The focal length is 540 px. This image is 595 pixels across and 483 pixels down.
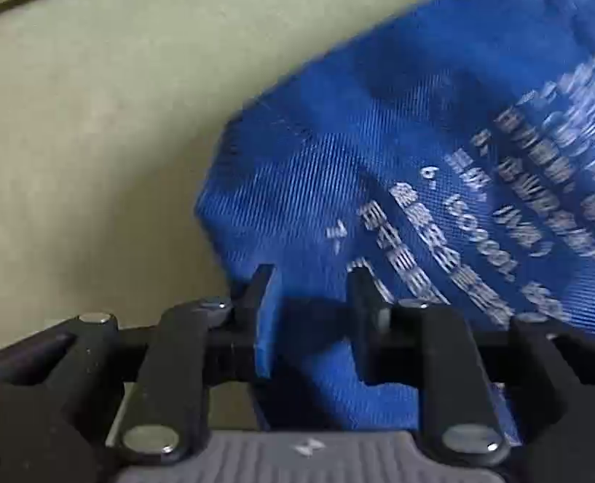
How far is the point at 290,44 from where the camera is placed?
0.259m

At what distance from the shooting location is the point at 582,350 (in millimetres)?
82

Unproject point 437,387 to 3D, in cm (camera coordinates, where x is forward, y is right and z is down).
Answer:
(7.6, 2.0, 2.2)

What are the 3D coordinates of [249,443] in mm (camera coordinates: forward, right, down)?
(67, -6, 26)

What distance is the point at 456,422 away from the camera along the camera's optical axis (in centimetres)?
6.7

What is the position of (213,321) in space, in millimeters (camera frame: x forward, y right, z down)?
(101, -16, 15)

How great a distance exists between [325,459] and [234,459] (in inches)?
0.43

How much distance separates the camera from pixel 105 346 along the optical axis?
0.086 metres

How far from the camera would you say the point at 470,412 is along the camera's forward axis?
0.069m

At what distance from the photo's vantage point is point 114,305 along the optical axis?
18.9 cm

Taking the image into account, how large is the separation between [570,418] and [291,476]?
0.037 m

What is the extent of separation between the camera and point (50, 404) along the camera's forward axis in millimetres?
67

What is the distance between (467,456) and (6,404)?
6.0cm

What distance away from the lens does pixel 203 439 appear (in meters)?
0.067

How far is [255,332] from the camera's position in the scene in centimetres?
10.2
